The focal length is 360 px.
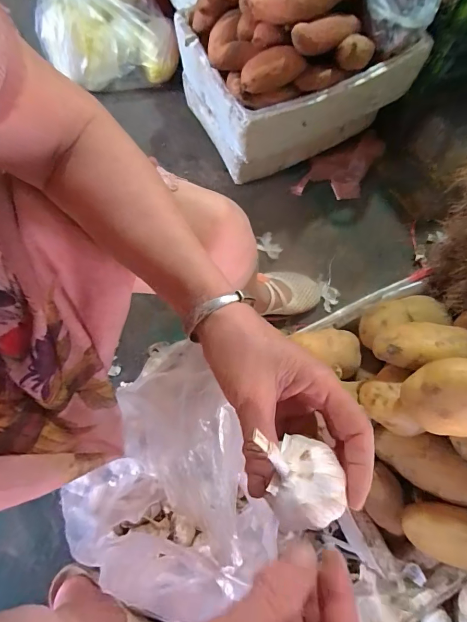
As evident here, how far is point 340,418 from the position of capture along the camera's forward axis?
23.4 centimetres

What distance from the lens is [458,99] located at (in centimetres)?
83.7

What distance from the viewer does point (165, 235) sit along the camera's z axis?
27.7 cm

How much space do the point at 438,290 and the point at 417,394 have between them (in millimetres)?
207

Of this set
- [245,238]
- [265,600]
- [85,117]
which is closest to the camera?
[265,600]

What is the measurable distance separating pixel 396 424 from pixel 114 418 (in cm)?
31.7

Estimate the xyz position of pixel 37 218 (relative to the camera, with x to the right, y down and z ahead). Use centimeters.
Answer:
(-18.1, -8.9, 33.3)

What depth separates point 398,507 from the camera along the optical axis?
43.8 cm

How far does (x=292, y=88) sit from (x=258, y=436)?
65.0 centimetres

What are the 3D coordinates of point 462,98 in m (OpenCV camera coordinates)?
(0.576, -0.537, 0.831)

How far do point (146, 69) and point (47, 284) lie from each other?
803 millimetres

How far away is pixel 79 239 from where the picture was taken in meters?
0.335

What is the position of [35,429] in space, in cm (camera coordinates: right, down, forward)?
(-19.7, 11.6, 38.1)

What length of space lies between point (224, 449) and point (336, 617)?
0.202 m

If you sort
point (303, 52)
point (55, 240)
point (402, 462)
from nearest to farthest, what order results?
point (55, 240) < point (402, 462) < point (303, 52)

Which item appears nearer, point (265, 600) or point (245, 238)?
point (265, 600)

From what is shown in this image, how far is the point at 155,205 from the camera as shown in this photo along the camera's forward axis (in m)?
0.282

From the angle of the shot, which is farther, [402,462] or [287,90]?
[287,90]

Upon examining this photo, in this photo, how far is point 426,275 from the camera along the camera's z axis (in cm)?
53.0

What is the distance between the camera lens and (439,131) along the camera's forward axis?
906mm

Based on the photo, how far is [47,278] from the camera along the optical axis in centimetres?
35.4

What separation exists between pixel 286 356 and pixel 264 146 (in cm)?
62.5

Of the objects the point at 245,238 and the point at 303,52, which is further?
the point at 303,52
